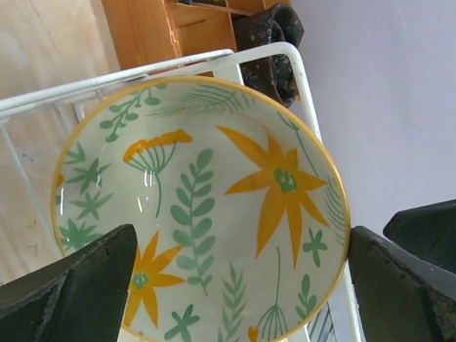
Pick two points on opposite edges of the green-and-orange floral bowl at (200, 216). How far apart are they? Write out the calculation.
Physical span ≈ 12.1 cm
Edges: (109, 96), (299, 329)
Apparent span = sqrt((299 - 109)^2 + (329 - 96)^2) = 301 px
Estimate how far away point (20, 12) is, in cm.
20.3
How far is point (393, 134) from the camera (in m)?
0.485
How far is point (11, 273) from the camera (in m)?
0.187
